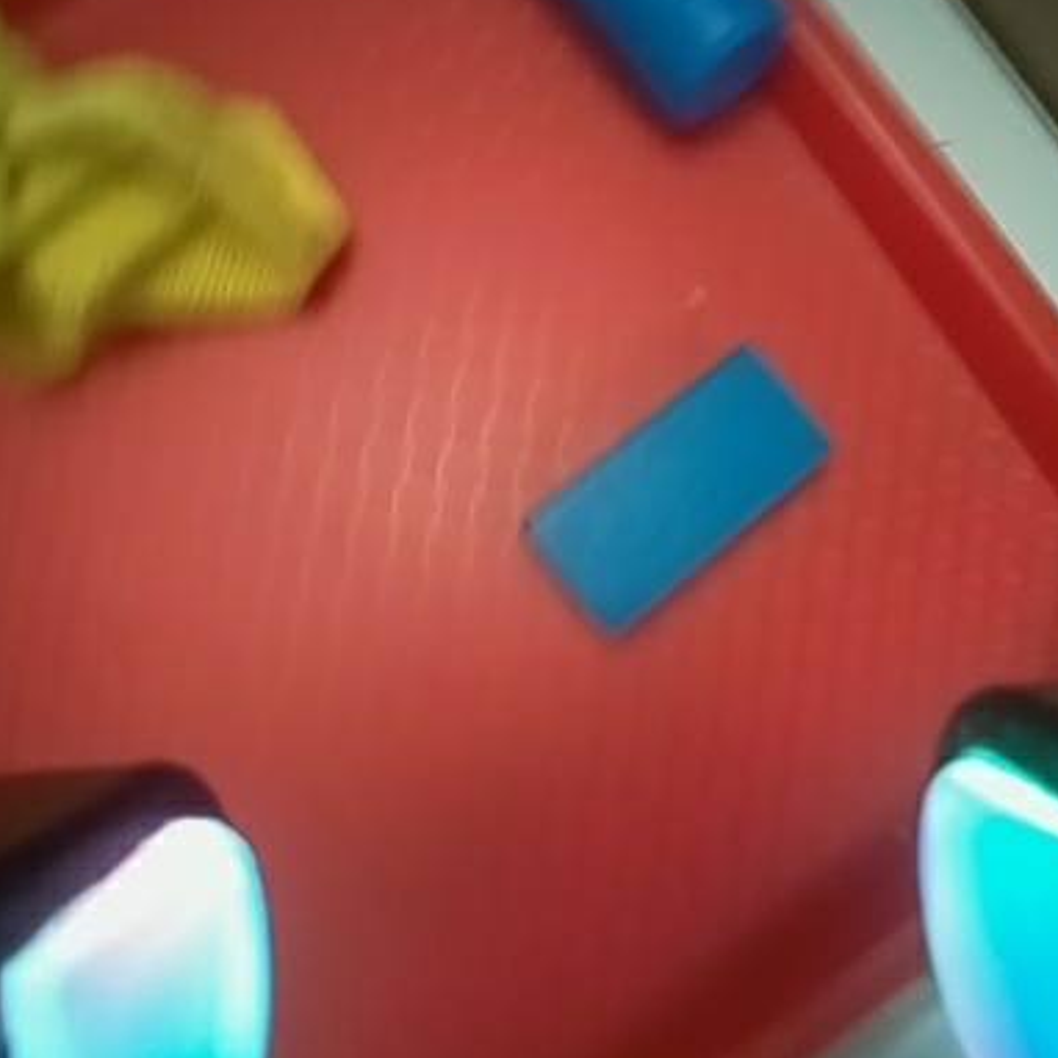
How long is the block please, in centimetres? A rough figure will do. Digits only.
6
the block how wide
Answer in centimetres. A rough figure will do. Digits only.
3
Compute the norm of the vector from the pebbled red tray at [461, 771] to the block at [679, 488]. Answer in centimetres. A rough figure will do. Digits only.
8
